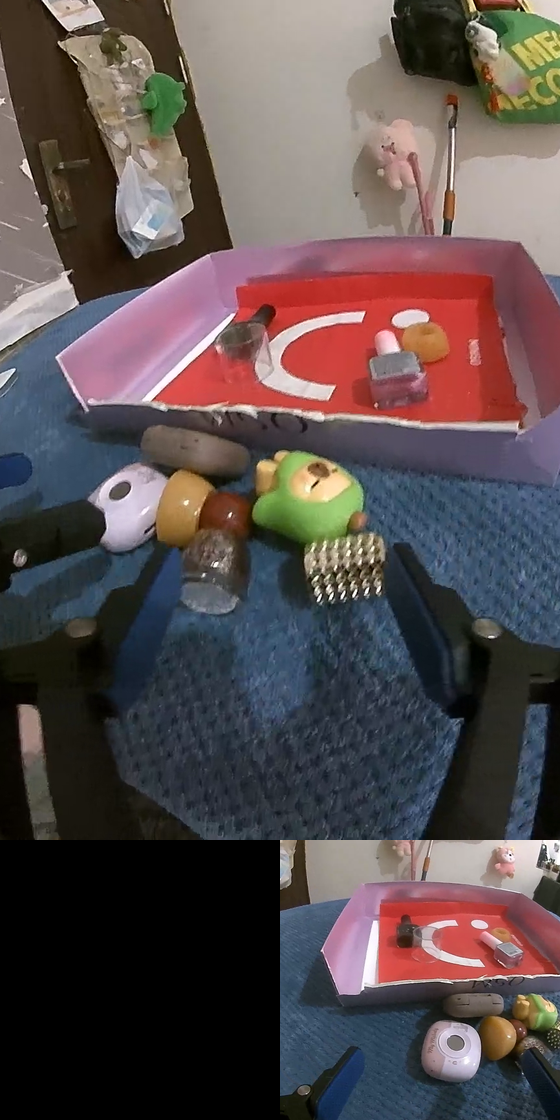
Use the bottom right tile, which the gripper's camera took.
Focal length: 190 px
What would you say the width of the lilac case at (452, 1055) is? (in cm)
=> 4.5 cm.
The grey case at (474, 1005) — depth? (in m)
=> 0.152 m.
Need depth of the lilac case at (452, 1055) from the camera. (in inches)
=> 5.3 in.
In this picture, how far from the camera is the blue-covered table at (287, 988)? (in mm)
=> 184 mm.
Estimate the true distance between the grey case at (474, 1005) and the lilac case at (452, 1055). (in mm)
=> 43 mm.
